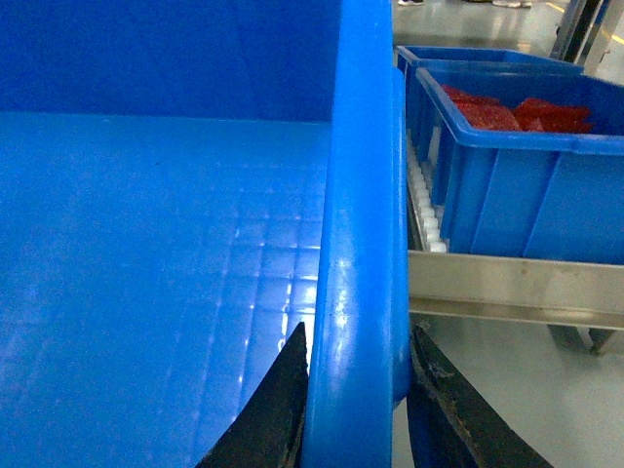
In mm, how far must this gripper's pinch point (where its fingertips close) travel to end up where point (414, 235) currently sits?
510

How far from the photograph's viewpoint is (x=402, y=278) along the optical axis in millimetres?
86

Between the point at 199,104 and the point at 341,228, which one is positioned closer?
the point at 341,228

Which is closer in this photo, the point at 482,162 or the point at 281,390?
the point at 281,390

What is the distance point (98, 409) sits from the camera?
21.6 cm

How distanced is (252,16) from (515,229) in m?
0.380

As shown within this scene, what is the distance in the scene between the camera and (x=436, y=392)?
72 mm

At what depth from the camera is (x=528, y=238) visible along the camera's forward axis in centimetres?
47.7

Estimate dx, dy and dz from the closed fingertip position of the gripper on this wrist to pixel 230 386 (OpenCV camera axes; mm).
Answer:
(-59, 59, 118)

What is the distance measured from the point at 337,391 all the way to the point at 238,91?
0.833ft

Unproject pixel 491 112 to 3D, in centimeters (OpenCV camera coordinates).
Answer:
(31.9, -23.8, 71.8)

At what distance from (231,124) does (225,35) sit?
0.207 ft

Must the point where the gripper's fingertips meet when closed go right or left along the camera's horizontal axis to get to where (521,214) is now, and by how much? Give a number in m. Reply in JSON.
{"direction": "right", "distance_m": 0.227}

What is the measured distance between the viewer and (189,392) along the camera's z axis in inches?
8.61

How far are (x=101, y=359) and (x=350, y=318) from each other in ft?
0.694

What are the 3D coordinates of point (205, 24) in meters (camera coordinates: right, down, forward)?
(-0.074, -0.142, 0.255)

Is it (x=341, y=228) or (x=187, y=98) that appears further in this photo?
(x=187, y=98)

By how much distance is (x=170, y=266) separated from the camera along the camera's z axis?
0.833 feet

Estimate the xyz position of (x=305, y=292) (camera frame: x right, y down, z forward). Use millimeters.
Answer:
(-8, 33, 250)

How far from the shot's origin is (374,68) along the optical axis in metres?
0.109

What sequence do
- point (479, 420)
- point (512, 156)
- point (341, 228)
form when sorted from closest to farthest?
point (479, 420) < point (341, 228) < point (512, 156)

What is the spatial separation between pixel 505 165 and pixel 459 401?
16.08 inches

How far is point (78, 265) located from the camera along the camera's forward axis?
0.849 feet

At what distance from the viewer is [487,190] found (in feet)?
1.451

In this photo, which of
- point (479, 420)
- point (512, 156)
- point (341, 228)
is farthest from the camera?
point (512, 156)

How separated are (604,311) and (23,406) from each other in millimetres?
627

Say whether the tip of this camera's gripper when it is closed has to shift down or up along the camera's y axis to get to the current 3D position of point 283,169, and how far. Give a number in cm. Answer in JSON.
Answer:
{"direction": "up", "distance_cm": 7.6}
